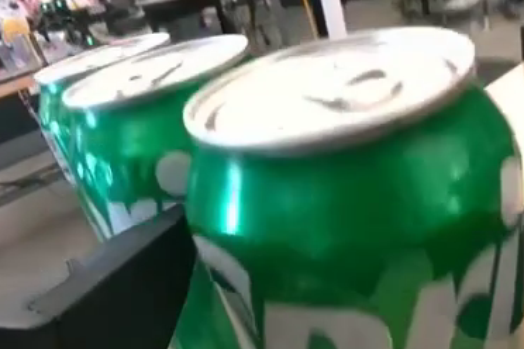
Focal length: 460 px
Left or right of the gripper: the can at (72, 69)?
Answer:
left
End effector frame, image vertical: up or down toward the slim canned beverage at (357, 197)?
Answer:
up
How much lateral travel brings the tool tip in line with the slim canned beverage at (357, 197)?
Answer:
3 millimetres left
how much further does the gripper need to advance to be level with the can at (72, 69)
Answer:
70 millimetres
